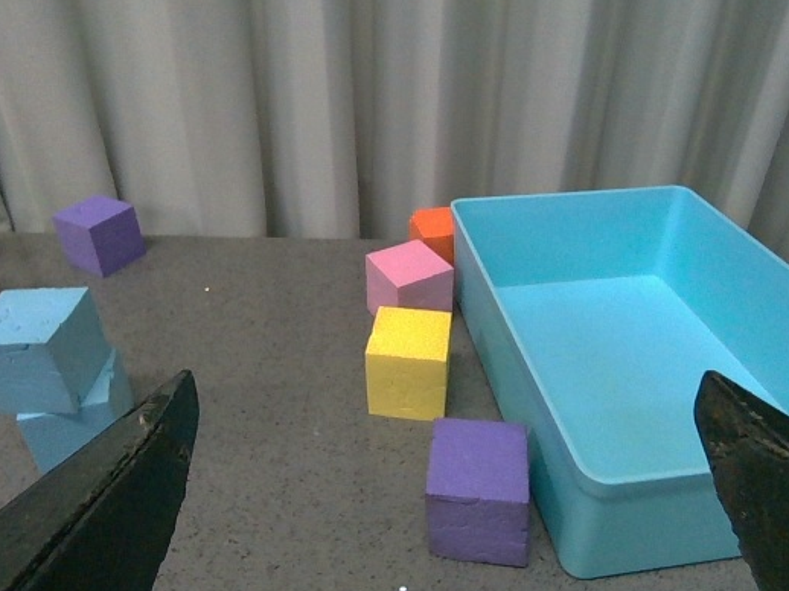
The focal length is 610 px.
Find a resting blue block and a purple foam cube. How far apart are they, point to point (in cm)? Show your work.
Resting blue block: pixel (37, 349), depth ≈ 35.9 cm
Purple foam cube: pixel (98, 229), depth ≈ 61.7 cm
Offset across the image ≈ 11.8 cm
Depth offset = 61.7 - 35.9 = 25.8 cm
Straight-line distance = √(offset across the image² + depth offset²) = √(11.8² + 25.8²) = 28.4 cm
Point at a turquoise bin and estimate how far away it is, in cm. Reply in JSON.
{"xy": [602, 297], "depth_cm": 59.7}
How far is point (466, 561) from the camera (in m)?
0.363
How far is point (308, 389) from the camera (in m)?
0.492
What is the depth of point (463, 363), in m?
0.518
